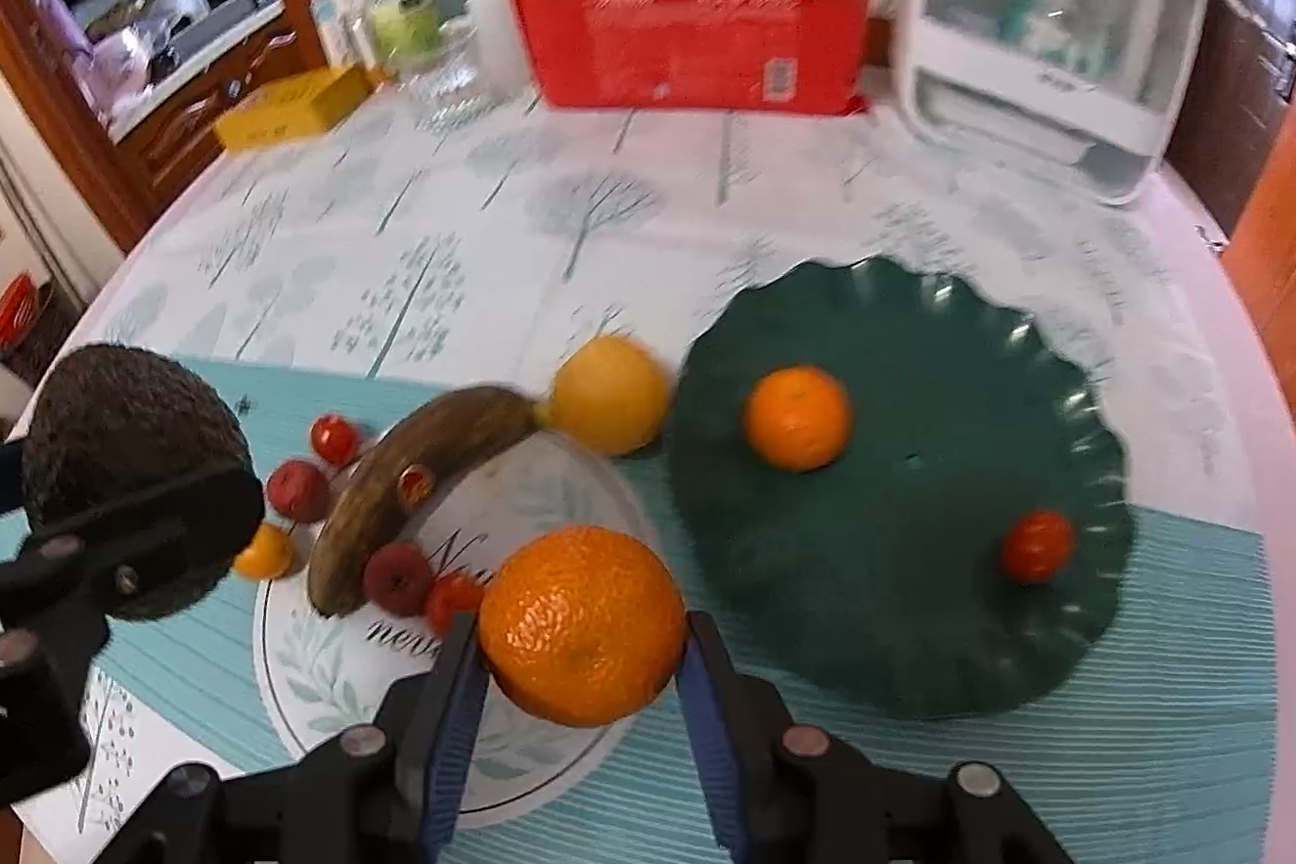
If the camera photo were rotated 180 degrees, which side of the orange at pixel (581, 616) would the red tomato at pixel (1038, 546) appear on: left or right?
Left.
Sliding the red tomato at pixel (1038, 546) straight sideways in the image until it meets the orange at pixel (581, 616), which direction would it travel: left or right?
Left.
Which side edge of the frame is the green plate at pixel (864, 572) farthest from: right or left?
Left.
